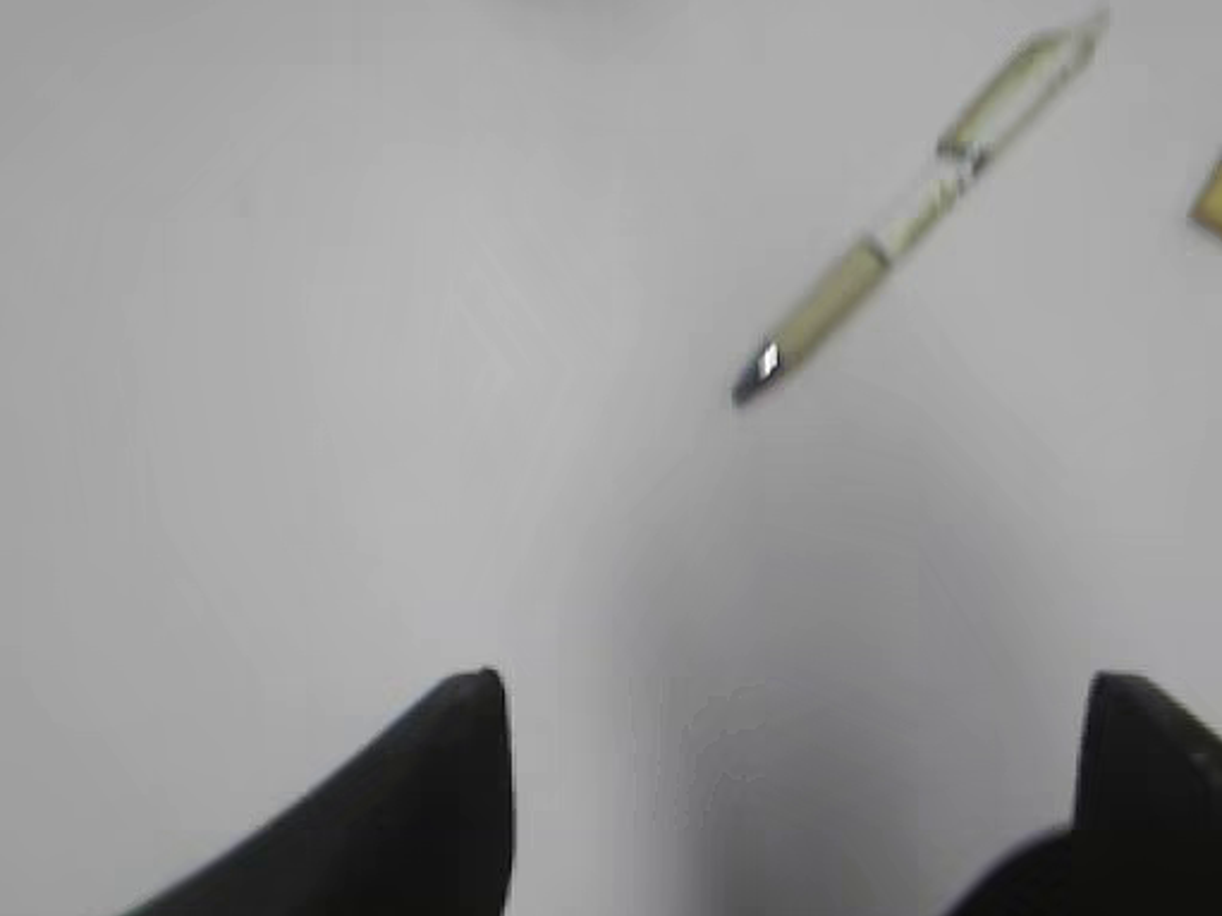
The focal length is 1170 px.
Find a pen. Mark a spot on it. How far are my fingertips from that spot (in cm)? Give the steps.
Where the fingertips would meet: pixel (787, 751), depth: about 12.0 cm
Pen: pixel (1048, 56), depth: about 30.6 cm
Ahead = object depth - fingertip depth = 30.6 - 12.0 = 18.6 cm
Right of the fingertips: about 7.1 cm
Down from the fingertips: about -13.2 cm
Straight-line distance = sqrt(ahead^2 + right^2 + down^2) = sqrt(18.6^2 + 7.1^2 + (-13.2)^2) = 23.9 cm
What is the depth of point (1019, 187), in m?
0.310
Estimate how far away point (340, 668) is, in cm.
29.0
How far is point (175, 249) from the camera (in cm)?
29.6
